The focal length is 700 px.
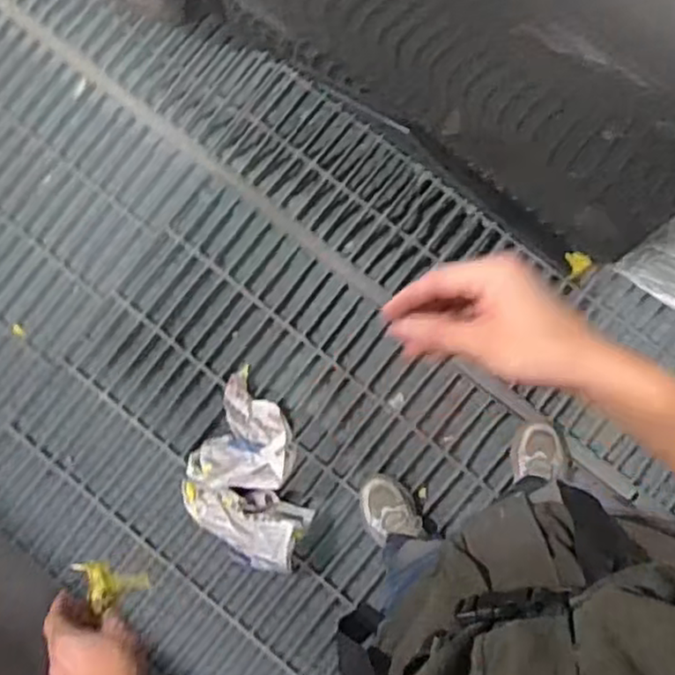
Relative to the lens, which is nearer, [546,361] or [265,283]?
[546,361]

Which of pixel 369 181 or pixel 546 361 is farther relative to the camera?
pixel 369 181

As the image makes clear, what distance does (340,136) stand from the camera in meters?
1.590

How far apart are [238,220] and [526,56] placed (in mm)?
923

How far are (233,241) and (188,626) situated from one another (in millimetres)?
838

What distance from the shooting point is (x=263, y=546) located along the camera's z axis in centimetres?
136.9

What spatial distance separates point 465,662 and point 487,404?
1.106 metres

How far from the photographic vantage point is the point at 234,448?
142.2cm

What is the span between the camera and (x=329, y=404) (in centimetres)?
153.7

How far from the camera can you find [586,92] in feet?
2.448

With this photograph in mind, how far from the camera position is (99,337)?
1568mm

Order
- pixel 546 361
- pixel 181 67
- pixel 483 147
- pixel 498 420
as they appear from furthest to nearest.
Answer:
pixel 181 67 → pixel 498 420 → pixel 483 147 → pixel 546 361

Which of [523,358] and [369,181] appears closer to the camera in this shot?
[523,358]

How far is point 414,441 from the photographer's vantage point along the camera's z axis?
151.5 cm

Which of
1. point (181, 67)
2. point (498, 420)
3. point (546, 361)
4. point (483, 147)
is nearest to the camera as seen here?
point (546, 361)

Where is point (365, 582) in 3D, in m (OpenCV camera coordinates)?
(0.058, 0.514, 1.480)

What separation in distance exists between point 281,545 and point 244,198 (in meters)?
0.758

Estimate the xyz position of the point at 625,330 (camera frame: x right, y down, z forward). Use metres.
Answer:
(0.605, -0.014, 1.481)

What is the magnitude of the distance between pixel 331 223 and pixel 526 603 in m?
1.197

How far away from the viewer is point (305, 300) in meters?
1.547

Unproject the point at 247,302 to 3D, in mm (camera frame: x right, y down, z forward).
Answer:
(-200, -77, 1562)

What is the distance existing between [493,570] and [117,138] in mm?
1410

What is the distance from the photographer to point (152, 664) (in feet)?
4.882
